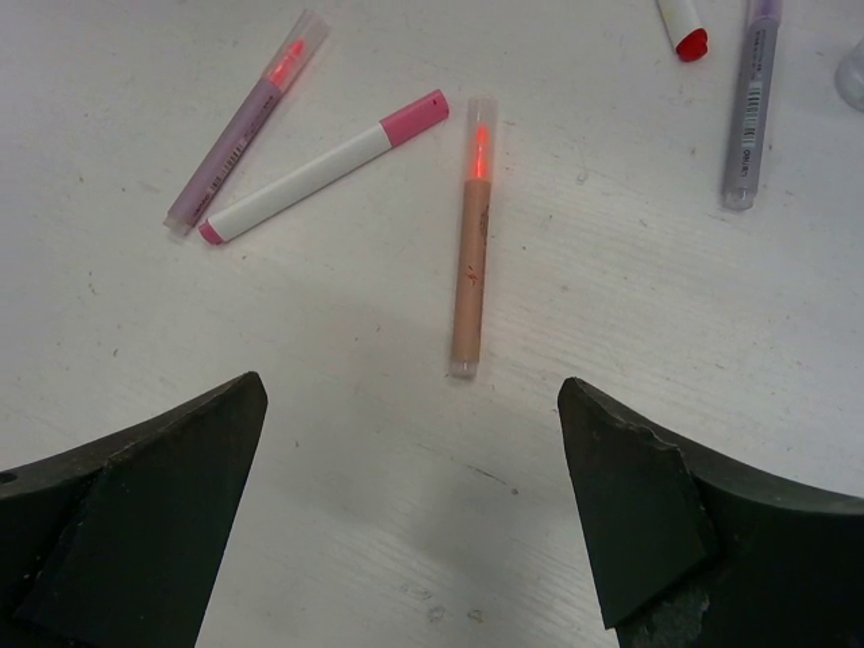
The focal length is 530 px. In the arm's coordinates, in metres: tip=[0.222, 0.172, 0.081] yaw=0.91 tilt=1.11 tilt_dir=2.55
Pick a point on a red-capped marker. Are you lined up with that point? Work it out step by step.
Red-capped marker: at (689, 37)
Spot straight below the gripper: (439, 409)
Gap right in the image ≈ 0.106 m
Gap up in the image ≈ 0.153 m
Image right, in the arm's axes = (cos(yaw), sin(yaw)) = (cos(0.91), sin(0.91)) = (0.614, 0.790)
Image up, in the arm's axes = (-sin(yaw), cos(yaw)) = (-0.790, 0.614)
Move = gap right × image right + gap up × image up = 0.106 × (0.614, 0.790) + 0.153 × (-0.790, 0.614) = (-0.056, 0.178) m
Goal = tip + move = (0.222, 0.172) + (-0.056, 0.178) = (0.166, 0.350) m
Length of the move = √((-0.056)² + 0.178²) = 0.187 m
Lined up (within 0.02 m)? 0.187 ≥ 0.02, so no
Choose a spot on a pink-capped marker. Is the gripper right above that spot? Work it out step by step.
Pink-capped marker: at (429, 108)
Spot straight below the gripper: (439, 409)
Gap right in the image ≈ -0.004 m
Gap up in the image ≈ 0.129 m
Image right, in the arm's axes = (cos(yaw), sin(yaw)) = (cos(0.91), sin(0.91)) = (0.614, 0.790)
Image up, in the arm's axes = (-sin(yaw), cos(yaw)) = (-0.790, 0.614)
Move = gap right × image right + gap up × image up = -0.004 × (0.614, 0.790) + 0.129 × (-0.790, 0.614) = (-0.104, 0.076) m
Goal = tip + move = (0.222, 0.172) + (-0.104, 0.076) = (0.118, 0.248) m
Length of the move = √((-0.104)² + 0.076²) = 0.129 m
Lined up (within 0.02 m)? 0.129 ≥ 0.02, so no
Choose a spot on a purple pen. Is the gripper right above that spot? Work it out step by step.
Purple pen: at (311, 30)
Spot straight below the gripper: (439, 409)
Gap right in the image ≈ -0.061 m
Gap up in the image ≈ 0.176 m
Image right, in the arm's axes = (cos(yaw), sin(yaw)) = (cos(0.91), sin(0.91)) = (0.614, 0.790)
Image up, in the arm's axes = (-sin(yaw), cos(yaw)) = (-0.790, 0.614)
Move = gap right × image right + gap up × image up = -0.061 × (0.614, 0.790) + 0.176 × (-0.790, 0.614) = (-0.176, 0.060) m
Goal = tip + move = (0.222, 0.172) + (-0.176, 0.060) = (0.046, 0.232) m
Length of the move = √((-0.176)² + 0.060²) = 0.186 m
Lined up (within 0.02 m)? 0.186 ≥ 0.02, so no
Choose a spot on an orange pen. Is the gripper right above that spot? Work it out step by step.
Orange pen: at (481, 107)
Spot straight below the gripper: (439, 409)
Gap right in the image ≈ 0.019 m
Gap up in the image ≈ 0.127 m
Image right, in the arm's axes = (cos(yaw), sin(yaw)) = (cos(0.91), sin(0.91)) = (0.614, 0.790)
Image up, in the arm's axes = (-sin(yaw), cos(yaw)) = (-0.790, 0.614)
Move = gap right × image right + gap up × image up = 0.019 × (0.614, 0.790) + 0.127 × (-0.790, 0.614) = (-0.089, 0.093) m
Goal = tip + move = (0.222, 0.172) + (-0.089, 0.093) = (0.133, 0.265) m
Length of the move = √((-0.089)² + 0.093²) = 0.129 m
Lined up (within 0.02 m)? 0.129 ≥ 0.02, so no
